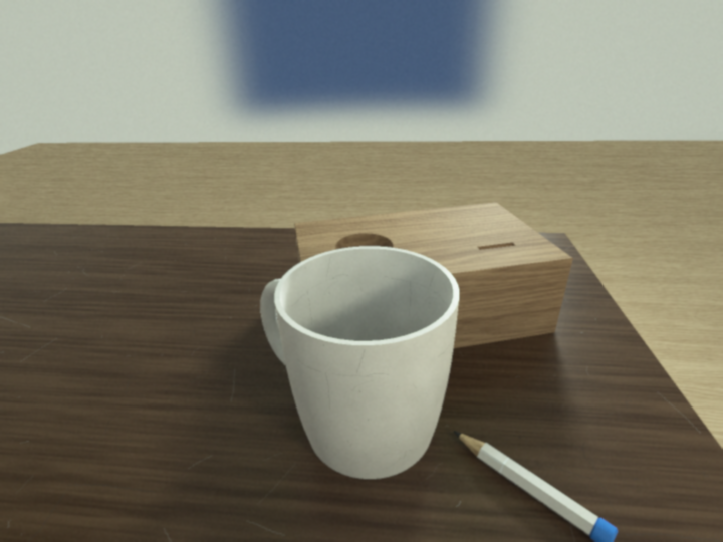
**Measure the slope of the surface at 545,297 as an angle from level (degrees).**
90°

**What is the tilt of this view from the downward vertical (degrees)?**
60°

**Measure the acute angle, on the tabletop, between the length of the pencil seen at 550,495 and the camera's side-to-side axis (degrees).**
45°

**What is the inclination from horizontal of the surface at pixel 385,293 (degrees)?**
88°

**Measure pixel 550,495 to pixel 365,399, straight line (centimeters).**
11.3 cm

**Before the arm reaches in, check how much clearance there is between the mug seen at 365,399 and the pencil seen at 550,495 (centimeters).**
1.2 cm

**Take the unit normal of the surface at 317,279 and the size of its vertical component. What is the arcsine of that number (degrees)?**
1°

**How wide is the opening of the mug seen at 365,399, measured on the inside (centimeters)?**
9.1 cm

